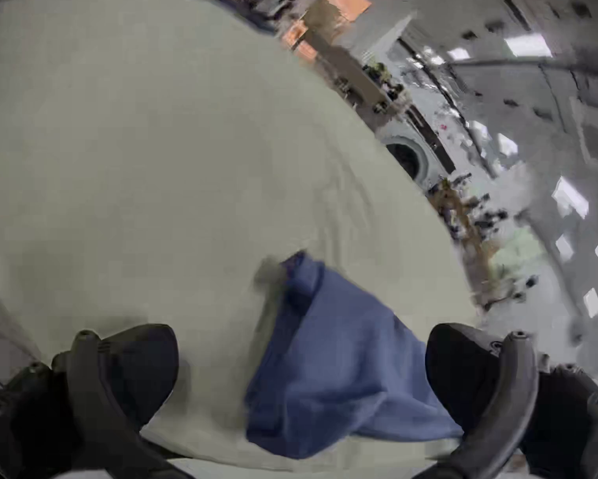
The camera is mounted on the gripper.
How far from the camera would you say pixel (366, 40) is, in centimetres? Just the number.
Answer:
394.5
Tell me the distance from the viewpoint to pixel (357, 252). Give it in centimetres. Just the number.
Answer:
28.0
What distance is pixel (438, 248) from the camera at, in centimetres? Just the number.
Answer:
70.6
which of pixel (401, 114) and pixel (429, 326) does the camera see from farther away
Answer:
pixel (401, 114)
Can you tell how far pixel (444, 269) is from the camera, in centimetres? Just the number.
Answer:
66.2
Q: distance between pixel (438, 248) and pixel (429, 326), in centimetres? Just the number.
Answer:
44.2
